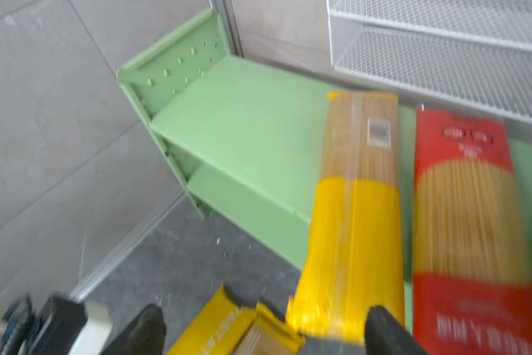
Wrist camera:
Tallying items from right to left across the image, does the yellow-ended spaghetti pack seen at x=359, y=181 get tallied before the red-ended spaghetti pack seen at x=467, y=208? no
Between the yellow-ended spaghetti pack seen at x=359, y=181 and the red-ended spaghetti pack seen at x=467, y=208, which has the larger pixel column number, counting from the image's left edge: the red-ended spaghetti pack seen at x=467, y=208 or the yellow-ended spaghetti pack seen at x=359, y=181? the red-ended spaghetti pack
